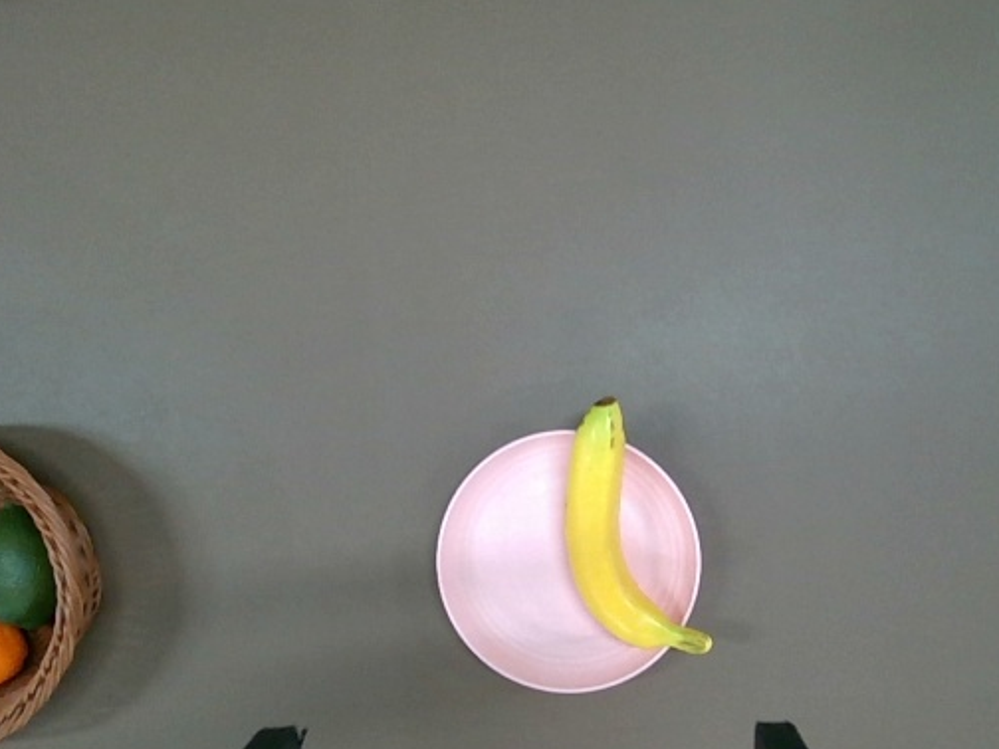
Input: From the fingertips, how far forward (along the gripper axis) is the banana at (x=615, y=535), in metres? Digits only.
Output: 0.407
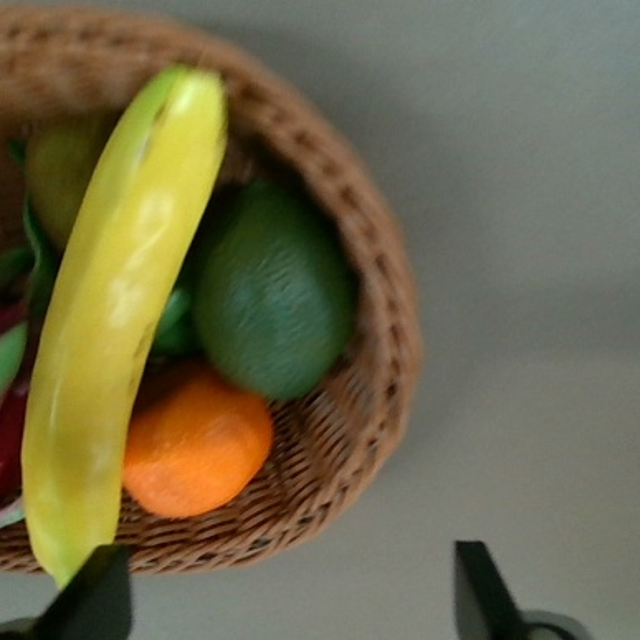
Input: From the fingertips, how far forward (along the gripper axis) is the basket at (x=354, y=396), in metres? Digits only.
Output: 0.115
